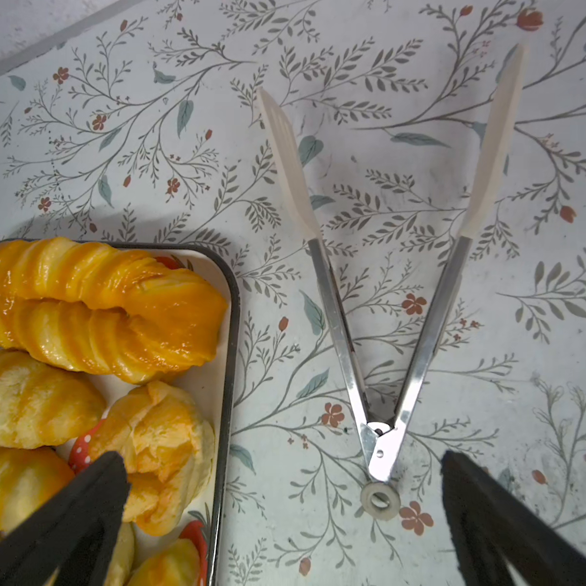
Q: If you counted objects on each side of the photo's vertical midline, which side's count, right or left, would leave out the croissant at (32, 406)?
A: right
Q: Ignoring the half of the frame that the croissant is in, which half remains to look at, left or right?
A: right
